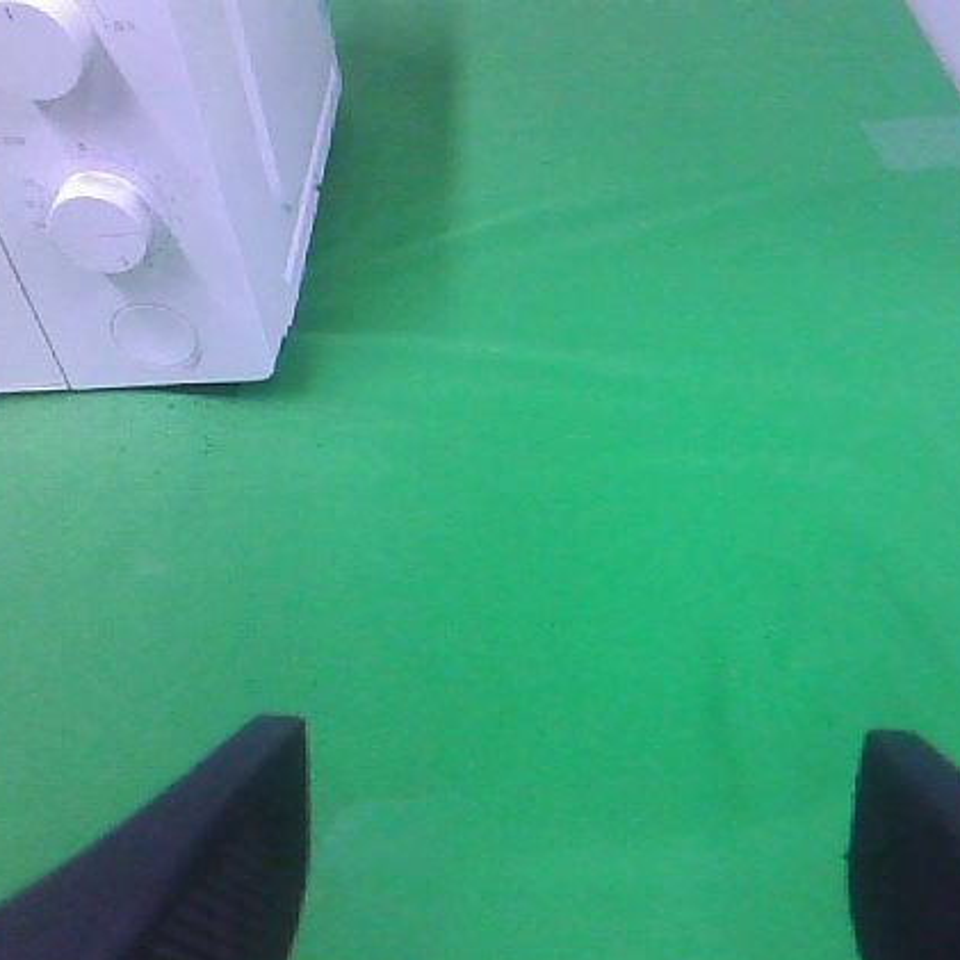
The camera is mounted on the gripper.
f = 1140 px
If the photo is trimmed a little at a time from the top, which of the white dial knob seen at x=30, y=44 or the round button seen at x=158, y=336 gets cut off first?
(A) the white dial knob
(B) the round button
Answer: (A) the white dial knob
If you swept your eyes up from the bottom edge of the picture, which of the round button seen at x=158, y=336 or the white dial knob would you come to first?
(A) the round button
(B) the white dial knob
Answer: (A) the round button
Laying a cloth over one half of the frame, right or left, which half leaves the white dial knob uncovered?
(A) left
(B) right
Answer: (B) right
